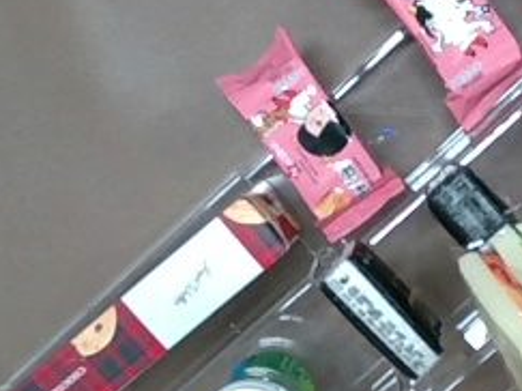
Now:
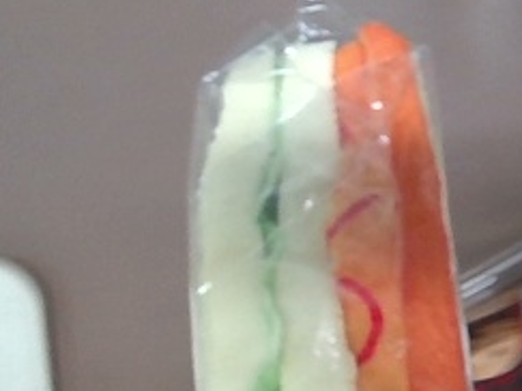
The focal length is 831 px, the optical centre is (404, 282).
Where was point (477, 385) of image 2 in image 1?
[90, 360]
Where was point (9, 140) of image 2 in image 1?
out of view
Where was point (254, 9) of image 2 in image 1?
out of view
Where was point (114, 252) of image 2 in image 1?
out of view
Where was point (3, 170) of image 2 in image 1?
out of view
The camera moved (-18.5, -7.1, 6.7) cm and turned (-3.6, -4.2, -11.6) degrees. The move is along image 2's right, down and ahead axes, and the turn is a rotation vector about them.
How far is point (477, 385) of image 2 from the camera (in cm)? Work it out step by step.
In image 1: (90, 360)
Lens distortion: small
Without the rotation = (90, 360) rotated by (3.6, 4.2, 11.6) degrees = (154, 250)
Shift in x = 154 - 477 = -323 px
Pixels from centre = 154 - 404 = -250 px
Depth = (focal length * move right - pixels from centre * move ahead) / shift = (831 * (-18.5) - (-250) * 6.7) / (-323) = (-15373.5 - (-1675)) / (-323) = -13698.5 / (-323) = 42.4 cm
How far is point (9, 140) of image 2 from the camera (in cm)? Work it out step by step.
In image 1: out of view, so can't triangulate
Estimated depth ~ 53.8 cm
